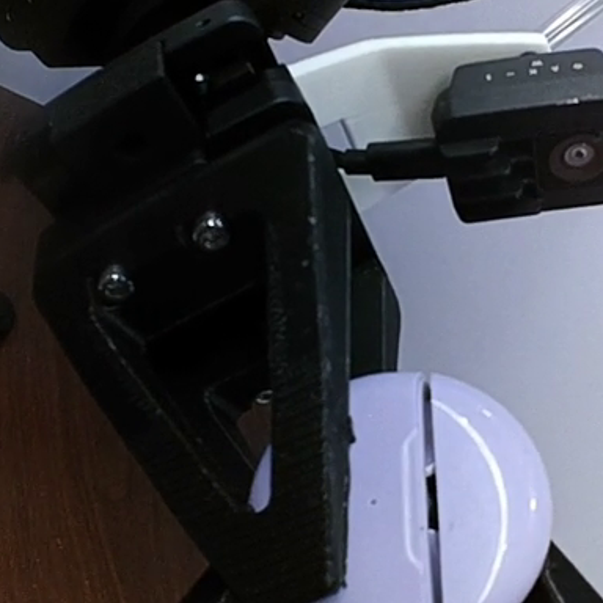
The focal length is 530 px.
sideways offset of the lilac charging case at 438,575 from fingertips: Right 7 mm
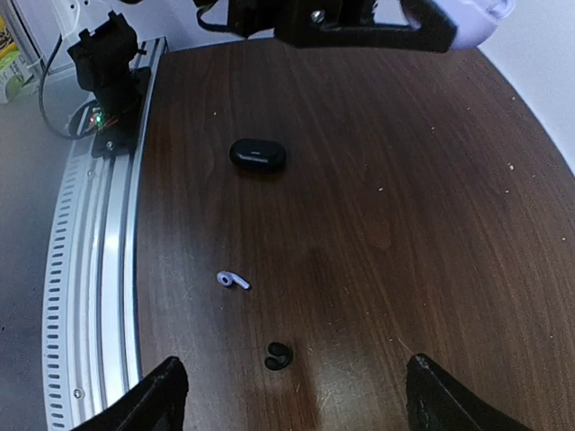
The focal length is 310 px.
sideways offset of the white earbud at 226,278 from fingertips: Left 65 mm
